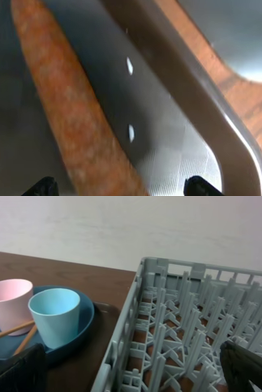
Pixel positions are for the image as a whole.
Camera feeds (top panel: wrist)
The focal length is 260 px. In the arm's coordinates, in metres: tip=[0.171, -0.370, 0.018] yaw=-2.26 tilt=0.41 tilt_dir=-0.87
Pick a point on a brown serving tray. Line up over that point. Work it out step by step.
Brown serving tray: at (199, 120)
Spot straight below the gripper: (116, 190)
Offset right in the image ≈ 0.038 m
Offset up in the image ≈ 0.023 m
Image right, in the arm's axes = (cos(yaw), sin(yaw)) = (cos(-2.26), sin(-2.26)) = (-0.636, -0.772)
Image up, in the arm's axes = (-sin(yaw), cos(yaw)) = (0.772, -0.636)
Move = offset right × image right + offset up × image up = 0.038 × (-0.636, -0.772) + 0.023 × (0.772, -0.636) = (-0.006, -0.044) m
Target = tip + move = (0.171, -0.370) + (-0.006, -0.044) = (0.165, -0.414) m
Distance to move = √((-0.006)² + (-0.044)²) = 0.044 m
Lined up already (within 0.02 m)? 0.044 ≥ 0.02, so no
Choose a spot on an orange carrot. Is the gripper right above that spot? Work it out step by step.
Orange carrot: at (77, 120)
Spot straight below the gripper: (116, 190)
Offset right in the image ≈ -0.014 m
Offset up in the image ≈ 0.025 m
Image right, in the arm's axes = (cos(yaw), sin(yaw)) = (cos(-2.26), sin(-2.26)) = (-0.636, -0.772)
Image up, in the arm's axes = (-sin(yaw), cos(yaw)) = (0.772, -0.636)
Move = offset right × image right + offset up × image up = -0.014 × (-0.636, -0.772) + 0.025 × (0.772, -0.636) = (0.028, -0.005) m
Target = tip + move = (0.171, -0.370) + (0.028, -0.005) = (0.199, -0.375) m
Distance to move = √(0.028² + (-0.005)²) = 0.028 m
Lined up (within 0.02 m)? 0.028 ≥ 0.02, so no
